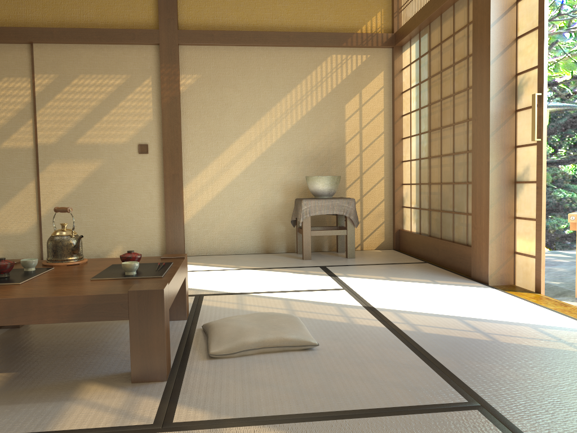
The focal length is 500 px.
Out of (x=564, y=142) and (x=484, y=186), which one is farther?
(x=564, y=142)

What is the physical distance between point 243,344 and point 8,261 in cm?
109

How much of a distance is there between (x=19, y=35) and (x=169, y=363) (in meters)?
4.46

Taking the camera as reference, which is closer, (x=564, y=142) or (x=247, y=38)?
(x=247, y=38)

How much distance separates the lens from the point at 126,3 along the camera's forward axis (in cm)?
517

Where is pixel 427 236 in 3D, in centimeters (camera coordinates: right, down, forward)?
(133, 19, 476)

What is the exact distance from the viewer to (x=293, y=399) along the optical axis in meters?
1.70

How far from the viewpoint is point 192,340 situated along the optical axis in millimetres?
2377

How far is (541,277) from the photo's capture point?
3260 millimetres

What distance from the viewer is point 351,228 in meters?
4.91

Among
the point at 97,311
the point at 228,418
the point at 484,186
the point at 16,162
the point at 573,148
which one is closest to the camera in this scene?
the point at 228,418

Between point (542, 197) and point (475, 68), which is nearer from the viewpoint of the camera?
point (542, 197)

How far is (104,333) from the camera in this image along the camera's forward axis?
2515 mm

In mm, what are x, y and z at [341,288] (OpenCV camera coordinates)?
(370, 504, 3509)

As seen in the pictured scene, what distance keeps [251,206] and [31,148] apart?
234 cm

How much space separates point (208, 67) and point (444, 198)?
109 inches

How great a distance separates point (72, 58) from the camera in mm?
5146

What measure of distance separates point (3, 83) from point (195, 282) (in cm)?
315

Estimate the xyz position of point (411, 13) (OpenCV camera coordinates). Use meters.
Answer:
(1.27, -2.10, 5.17)

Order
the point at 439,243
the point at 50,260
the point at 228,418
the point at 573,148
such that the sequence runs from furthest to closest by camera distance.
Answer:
the point at 573,148
the point at 439,243
the point at 50,260
the point at 228,418

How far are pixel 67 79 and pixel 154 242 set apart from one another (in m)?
1.90

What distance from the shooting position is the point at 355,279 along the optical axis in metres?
3.83

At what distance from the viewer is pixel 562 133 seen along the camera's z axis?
8711mm
